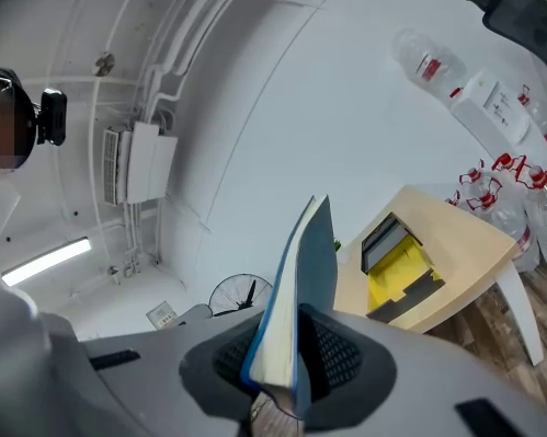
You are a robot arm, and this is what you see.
### Nearer to camera: the spot at x=146, y=162, or the box @ x=394, y=257? Reply in plain English.
That's the box @ x=394, y=257.

### Which object has the greater depth, the spot at x=376, y=187 or the spot at x=366, y=265? Reply in plain English.
I think the spot at x=376, y=187.

### What's the distance from my viewpoint to the spot at x=390, y=207? A rough figure will do. Reply in plain English.
Somewhere near 35 inches.

### At what distance from the camera does the spot at x=312, y=157 appear? A rough figure will do. Reply in plain English.
47 inches, roughly.

### What's the range from the camera to the spot at x=150, y=254? A rough figure will do. Reply in plain English.
Roughly 110 inches.

